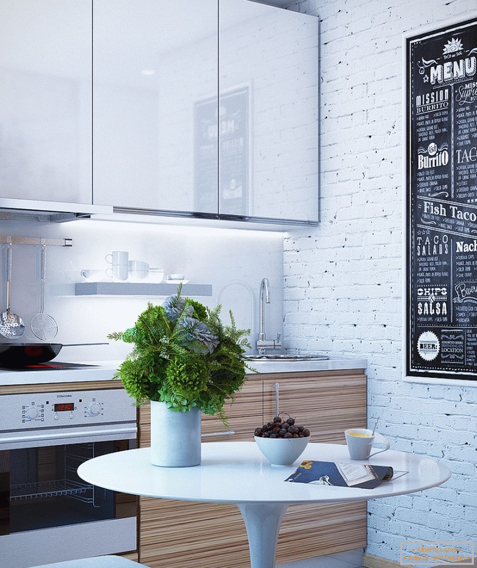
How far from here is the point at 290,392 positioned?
3.70 metres

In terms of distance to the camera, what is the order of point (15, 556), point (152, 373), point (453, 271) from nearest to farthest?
point (152, 373)
point (15, 556)
point (453, 271)

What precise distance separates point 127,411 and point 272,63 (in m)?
1.98

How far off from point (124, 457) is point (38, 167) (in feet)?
5.23

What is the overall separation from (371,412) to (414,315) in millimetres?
559

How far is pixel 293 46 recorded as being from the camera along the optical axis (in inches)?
167

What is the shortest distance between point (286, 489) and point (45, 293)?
2.21 m

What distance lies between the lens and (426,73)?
3.73 metres

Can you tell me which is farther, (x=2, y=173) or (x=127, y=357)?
(x=2, y=173)

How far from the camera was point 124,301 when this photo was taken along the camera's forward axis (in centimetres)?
395

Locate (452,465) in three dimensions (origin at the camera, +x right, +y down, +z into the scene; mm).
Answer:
(945, 804, 3580)

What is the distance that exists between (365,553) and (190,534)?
1.11 metres

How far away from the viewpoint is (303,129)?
14.0 feet

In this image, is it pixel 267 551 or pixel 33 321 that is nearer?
pixel 267 551

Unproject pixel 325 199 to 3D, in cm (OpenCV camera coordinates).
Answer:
(46, -45, 431)

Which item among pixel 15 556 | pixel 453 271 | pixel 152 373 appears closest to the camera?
pixel 152 373

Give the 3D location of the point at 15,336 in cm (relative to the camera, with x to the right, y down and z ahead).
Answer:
(-98, 23, 356)

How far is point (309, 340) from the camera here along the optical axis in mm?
4344

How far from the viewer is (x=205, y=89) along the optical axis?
3.93 metres

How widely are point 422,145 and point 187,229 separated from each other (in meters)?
1.25

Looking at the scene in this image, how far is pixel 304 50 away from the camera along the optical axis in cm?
427

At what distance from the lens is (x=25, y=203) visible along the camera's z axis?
10.7 feet
